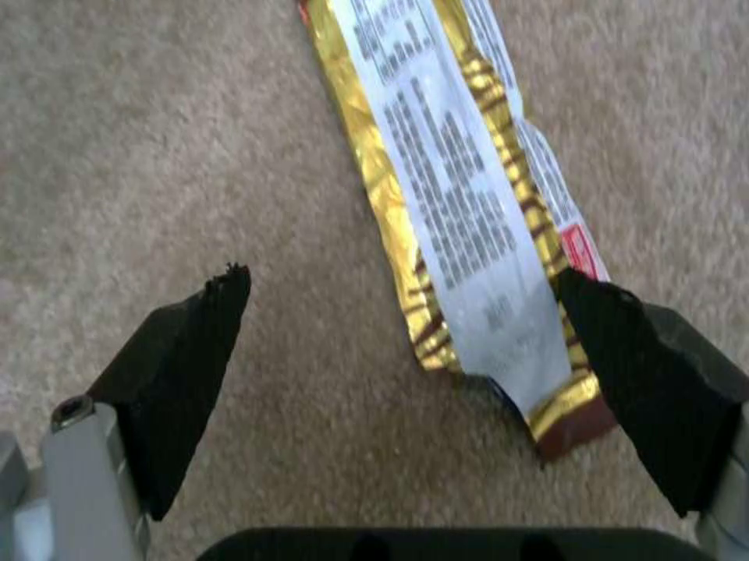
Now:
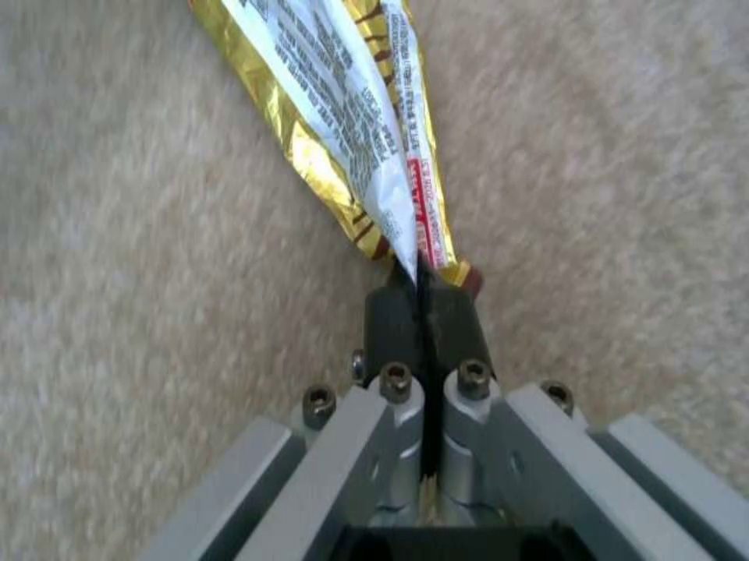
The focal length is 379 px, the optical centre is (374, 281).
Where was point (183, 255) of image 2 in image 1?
[197, 269]
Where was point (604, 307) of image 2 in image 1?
hidden
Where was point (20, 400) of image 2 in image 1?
[29, 389]
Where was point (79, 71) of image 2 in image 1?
[104, 45]
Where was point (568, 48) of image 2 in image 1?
[614, 115]
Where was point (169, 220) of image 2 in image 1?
[186, 229]
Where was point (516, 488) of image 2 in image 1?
out of view
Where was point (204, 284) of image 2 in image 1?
hidden
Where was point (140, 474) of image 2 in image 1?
hidden
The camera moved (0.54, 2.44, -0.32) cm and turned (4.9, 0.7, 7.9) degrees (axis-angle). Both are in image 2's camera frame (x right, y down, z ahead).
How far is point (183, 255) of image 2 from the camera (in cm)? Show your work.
Same point in image 1: (197, 269)
Lens distortion: small
Without the rotation = (197, 269) rotated by (-4.9, -0.7, -7.9) degrees = (193, 326)
Parallax in y = 326 - 255 = 71 px
Pixels from centre = 326 - 281 = 45 px
Depth = (focal length * move down - pixels from centre * move ahead) / parallax = (379 * 2.44 - 45 * (-0.32)) / 71 = (924.76 - (-14.4)) / 71 = 939.16 / 71 = 13.2 cm
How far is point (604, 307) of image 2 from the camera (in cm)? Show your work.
Same point in image 1: hidden, so can't triangulate
Depth ≈ 12.9 cm
